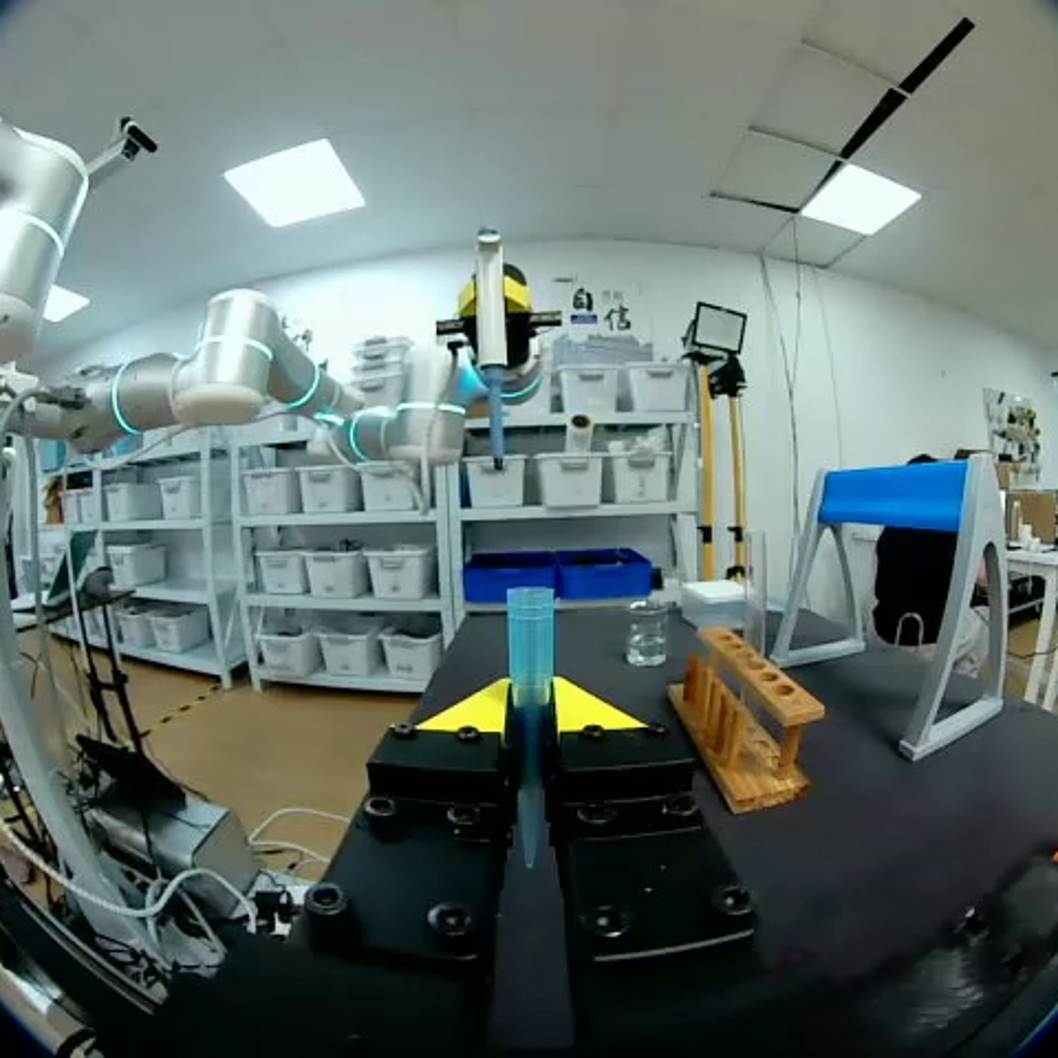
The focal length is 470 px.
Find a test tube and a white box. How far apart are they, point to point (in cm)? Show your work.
Test tube: at (527, 605), depth ~ 14.2 cm
White box: at (571, 474), depth ~ 200.3 cm
Difference across the image ~ 26.0 cm
Depth difference = 200.3 - 14.2 = 186.1 cm
Straight-line distance = sqrt(difference across the image**2 + depth difference**2) = sqrt(26.0**2 + 186.1**2) = 187.9 cm
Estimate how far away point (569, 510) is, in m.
2.061
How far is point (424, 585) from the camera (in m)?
2.153
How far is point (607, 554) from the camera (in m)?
2.537
